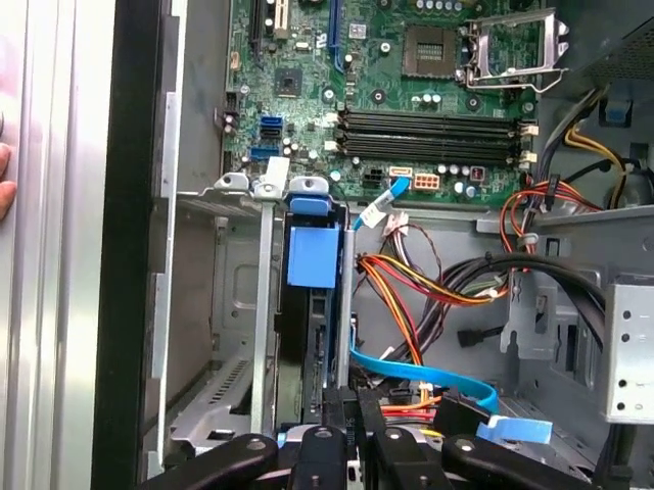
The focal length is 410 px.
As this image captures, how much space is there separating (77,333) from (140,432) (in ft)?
0.724

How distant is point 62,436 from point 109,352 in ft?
0.837

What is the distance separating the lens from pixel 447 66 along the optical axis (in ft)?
1.048

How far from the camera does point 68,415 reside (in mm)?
343

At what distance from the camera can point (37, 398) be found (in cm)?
34.2

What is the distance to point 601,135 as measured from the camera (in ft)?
1.086

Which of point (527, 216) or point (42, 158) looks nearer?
point (527, 216)

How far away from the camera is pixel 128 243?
0.164m

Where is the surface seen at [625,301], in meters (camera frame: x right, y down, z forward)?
(0.131, 0.023, 0.176)

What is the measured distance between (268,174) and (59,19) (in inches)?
9.77

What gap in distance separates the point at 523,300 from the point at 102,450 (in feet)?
0.858

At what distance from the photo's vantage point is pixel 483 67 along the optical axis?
0.314m

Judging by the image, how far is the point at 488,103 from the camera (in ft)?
1.057

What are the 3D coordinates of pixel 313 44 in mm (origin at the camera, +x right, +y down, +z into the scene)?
(-11, -165, 322)

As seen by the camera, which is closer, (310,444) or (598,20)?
(310,444)

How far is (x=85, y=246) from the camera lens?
1.117ft
